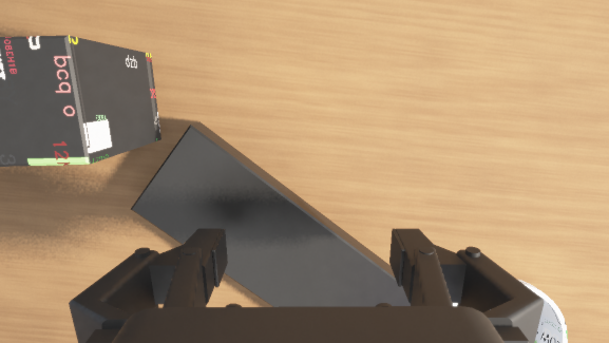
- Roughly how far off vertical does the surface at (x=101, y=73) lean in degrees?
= 0
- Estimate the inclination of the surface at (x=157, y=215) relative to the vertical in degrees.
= 90
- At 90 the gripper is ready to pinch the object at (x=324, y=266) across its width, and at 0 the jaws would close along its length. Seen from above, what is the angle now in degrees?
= 38
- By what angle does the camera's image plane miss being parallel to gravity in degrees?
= 79
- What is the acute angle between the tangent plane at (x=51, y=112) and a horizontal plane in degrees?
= 0
